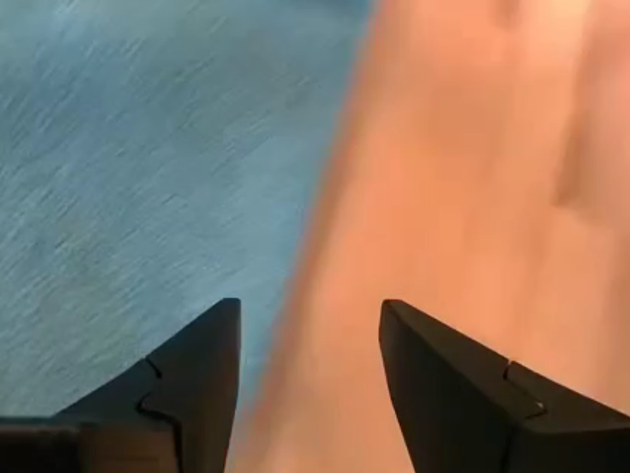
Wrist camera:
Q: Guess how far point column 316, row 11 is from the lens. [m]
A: 0.158 m
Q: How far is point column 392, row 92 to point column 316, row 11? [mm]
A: 38 mm
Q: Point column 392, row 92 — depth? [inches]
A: 6.8 in
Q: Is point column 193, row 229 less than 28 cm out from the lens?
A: yep
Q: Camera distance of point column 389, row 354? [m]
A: 0.100 m
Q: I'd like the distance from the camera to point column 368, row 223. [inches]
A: 6.4 in
